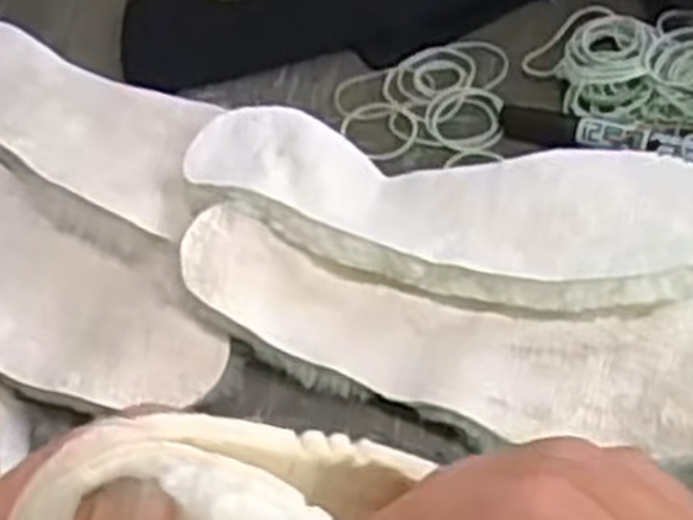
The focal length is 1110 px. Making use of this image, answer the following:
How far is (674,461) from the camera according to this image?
45.8 cm

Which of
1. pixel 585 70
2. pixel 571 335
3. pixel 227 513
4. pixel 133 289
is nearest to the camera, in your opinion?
pixel 227 513

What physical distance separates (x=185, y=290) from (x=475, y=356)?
138mm

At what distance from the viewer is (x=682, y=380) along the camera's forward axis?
1.548 ft

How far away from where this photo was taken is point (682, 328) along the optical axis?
485 millimetres

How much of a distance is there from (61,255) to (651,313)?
0.288 meters

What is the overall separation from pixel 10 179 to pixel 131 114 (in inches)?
2.81

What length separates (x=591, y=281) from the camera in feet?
1.606

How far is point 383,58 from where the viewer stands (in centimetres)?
63.3

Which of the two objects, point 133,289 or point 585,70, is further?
point 585,70

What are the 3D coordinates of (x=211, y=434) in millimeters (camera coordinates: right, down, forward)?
(-26, 34, 220)

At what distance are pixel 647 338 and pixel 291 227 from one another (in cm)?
17.5

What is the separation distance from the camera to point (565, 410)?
1.555 feet

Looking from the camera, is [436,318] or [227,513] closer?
[227,513]

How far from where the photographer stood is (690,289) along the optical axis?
488 mm

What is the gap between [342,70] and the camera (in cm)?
63.3

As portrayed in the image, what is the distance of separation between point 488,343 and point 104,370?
6.93 inches

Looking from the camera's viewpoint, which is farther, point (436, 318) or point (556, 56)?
point (556, 56)

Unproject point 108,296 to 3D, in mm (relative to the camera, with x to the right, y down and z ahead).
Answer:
(-113, 18, 544)

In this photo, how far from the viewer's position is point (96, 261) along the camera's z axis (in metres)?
0.557

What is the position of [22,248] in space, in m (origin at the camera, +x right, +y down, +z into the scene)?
(-0.161, -0.005, 0.575)

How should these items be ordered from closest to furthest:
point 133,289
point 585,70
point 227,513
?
point 227,513 < point 133,289 < point 585,70

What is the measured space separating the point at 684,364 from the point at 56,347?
289 millimetres
